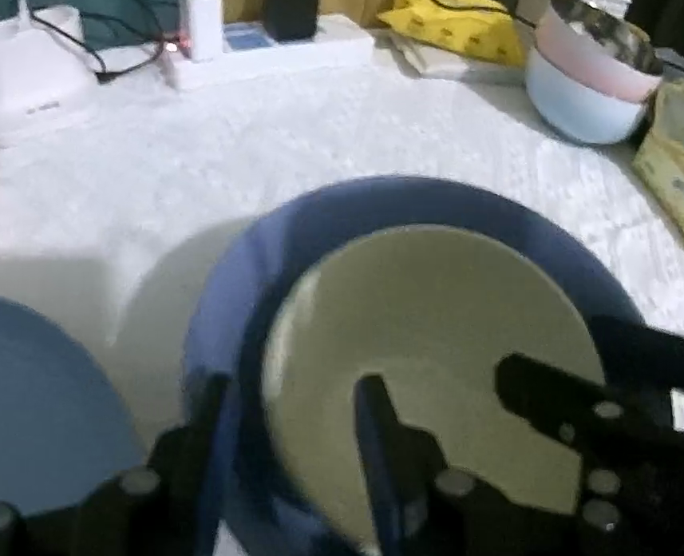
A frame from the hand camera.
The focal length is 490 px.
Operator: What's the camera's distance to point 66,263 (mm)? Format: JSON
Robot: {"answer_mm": 239}
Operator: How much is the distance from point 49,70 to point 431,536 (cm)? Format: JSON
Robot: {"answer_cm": 39.5}
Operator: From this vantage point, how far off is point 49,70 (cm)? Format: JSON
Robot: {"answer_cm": 30.8}
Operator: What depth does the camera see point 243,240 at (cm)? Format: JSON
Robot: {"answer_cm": 16.1}
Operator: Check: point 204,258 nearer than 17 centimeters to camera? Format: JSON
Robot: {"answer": false}
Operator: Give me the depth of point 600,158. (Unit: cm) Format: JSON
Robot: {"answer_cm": 38.5}
